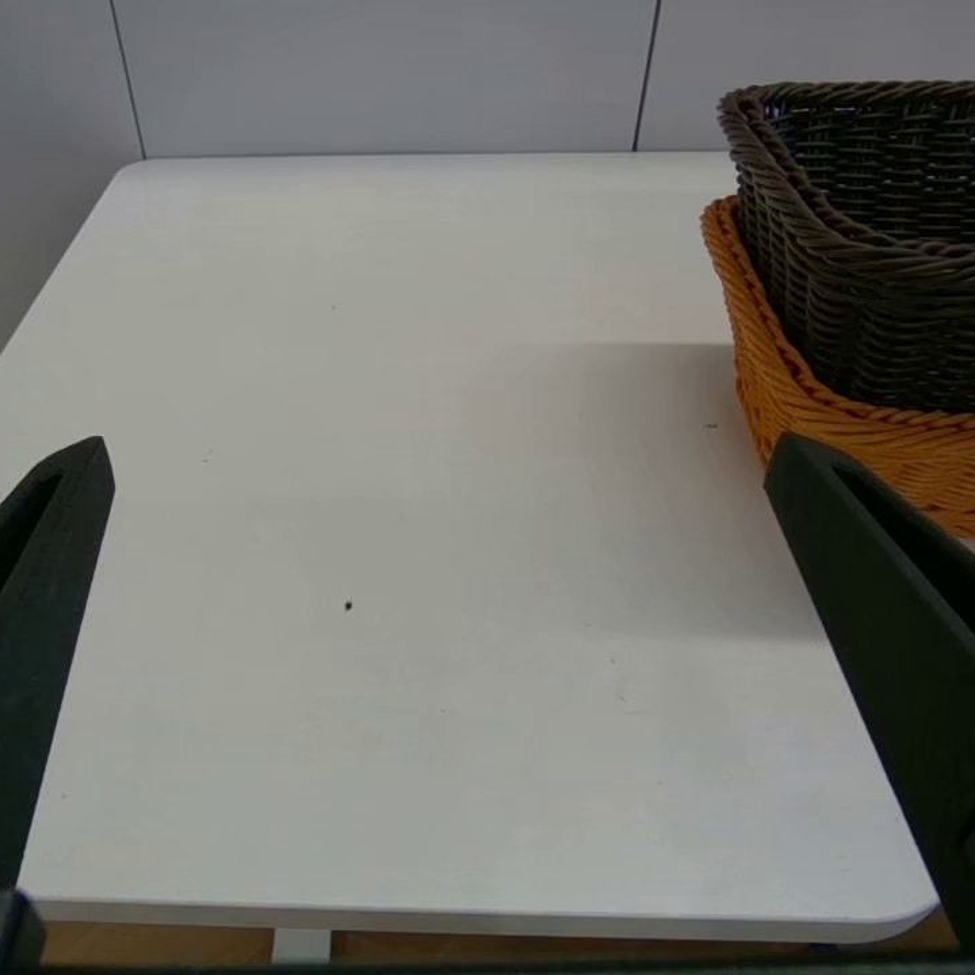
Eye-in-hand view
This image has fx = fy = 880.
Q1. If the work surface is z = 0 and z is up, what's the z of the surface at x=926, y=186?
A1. Approximately 9.1 centimeters.

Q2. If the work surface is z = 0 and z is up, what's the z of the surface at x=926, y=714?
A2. Approximately 21.2 centimeters.

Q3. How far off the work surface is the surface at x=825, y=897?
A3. Approximately 0.0 centimeters.

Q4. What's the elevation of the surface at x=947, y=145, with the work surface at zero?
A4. Approximately 11.0 centimeters.

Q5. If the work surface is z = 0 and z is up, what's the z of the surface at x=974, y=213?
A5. Approximately 7.8 centimeters.

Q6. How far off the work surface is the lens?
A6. Approximately 28.9 centimeters.

